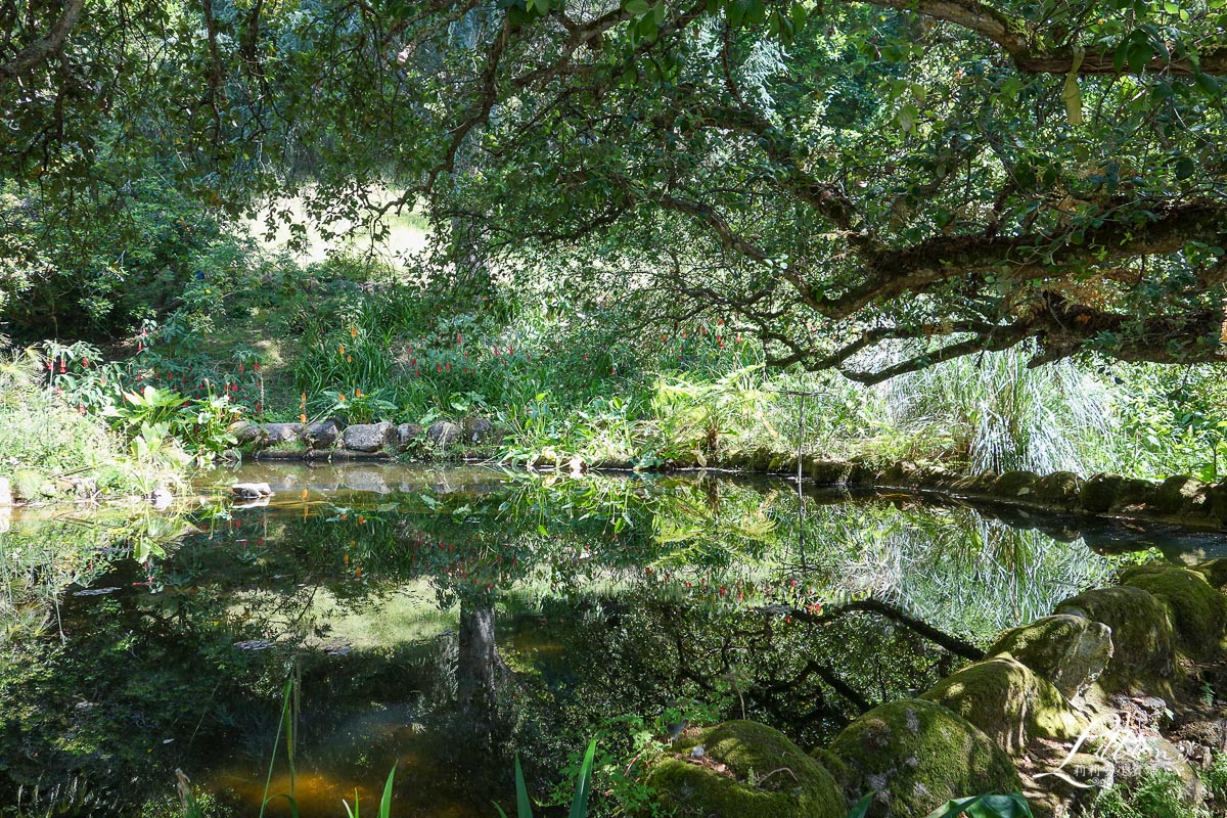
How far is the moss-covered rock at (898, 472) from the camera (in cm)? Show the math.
Opposite edges: (879, 474), (916, 474)
True size ≈ 35.9 cm
Size in pixels = 916 - 879 = 37 px
Focal length ≈ 860 px
Distance = focal length · true size / size in pixels = 860 · 35.9 / 37 = 834.4 cm
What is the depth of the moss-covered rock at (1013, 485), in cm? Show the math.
Opposite edges: (994, 485), (1036, 485)
True size ≈ 35.5 cm
Size in pixels = 1036 - 994 = 42 px
Distance = focal length · true size / size in pixels = 860 · 35.5 / 42 = 726.9 cm
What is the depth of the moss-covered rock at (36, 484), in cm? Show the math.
Opposite edges: (10, 486), (55, 486)
True size ≈ 37.2 cm
Size in pixels = 55 - 10 = 45 px
Distance = focal length · true size / size in pixels = 860 · 37.2 / 45 = 710.9 cm
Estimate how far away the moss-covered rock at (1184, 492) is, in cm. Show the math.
Opposite edges: (1155, 495), (1207, 494)
True size ≈ 36.5 cm
Size in pixels = √((1207 - 1155)² + (495 - 494)²) = 52 px
Distance = focal length · true size / size in pixels = 860 · 36.5 / 52 = 603.7 cm
